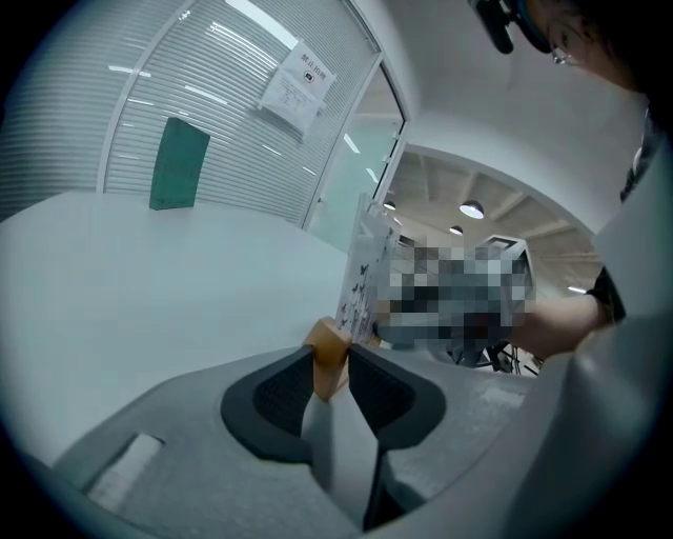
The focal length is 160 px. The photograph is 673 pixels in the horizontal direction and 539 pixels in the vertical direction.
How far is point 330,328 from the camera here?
0.346 ft

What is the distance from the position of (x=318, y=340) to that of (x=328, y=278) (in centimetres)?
24.8

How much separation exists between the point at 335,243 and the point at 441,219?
13.931 ft

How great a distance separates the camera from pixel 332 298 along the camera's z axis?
0.282 m

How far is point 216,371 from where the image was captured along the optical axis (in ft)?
0.200

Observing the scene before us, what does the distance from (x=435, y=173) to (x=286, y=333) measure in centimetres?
505.1

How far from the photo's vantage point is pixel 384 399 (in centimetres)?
6.7

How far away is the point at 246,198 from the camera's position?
0.727 metres

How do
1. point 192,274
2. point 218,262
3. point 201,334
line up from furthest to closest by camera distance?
point 218,262 > point 192,274 > point 201,334

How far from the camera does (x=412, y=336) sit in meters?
0.142

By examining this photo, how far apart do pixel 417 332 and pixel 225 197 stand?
0.882 m

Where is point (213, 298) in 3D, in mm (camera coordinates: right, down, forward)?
(-145, 37, 162)

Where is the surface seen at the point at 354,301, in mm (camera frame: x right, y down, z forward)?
(16, 26, 121)

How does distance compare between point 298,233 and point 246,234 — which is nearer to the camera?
point 246,234

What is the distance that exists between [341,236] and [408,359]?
1.847 meters

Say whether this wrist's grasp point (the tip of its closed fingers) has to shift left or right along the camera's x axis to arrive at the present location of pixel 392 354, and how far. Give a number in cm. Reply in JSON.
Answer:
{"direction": "right", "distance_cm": 2.8}

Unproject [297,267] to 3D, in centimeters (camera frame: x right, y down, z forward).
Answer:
(-8.2, 0.0, 34.2)

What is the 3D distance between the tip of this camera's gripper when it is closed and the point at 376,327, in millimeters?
58

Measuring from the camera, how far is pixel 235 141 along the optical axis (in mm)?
537

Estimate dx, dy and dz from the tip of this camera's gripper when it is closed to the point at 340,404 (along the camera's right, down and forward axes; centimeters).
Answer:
(-0.3, 6.5, 0.2)

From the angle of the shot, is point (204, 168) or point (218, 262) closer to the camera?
point (218, 262)

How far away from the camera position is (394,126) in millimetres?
1530

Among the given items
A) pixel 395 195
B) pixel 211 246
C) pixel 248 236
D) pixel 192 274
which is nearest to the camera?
pixel 192 274

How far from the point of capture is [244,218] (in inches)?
21.62

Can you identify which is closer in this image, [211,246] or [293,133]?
[211,246]

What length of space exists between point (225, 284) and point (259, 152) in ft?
2.601

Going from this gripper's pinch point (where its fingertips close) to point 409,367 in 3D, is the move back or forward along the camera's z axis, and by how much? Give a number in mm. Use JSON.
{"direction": "back", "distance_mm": 39}
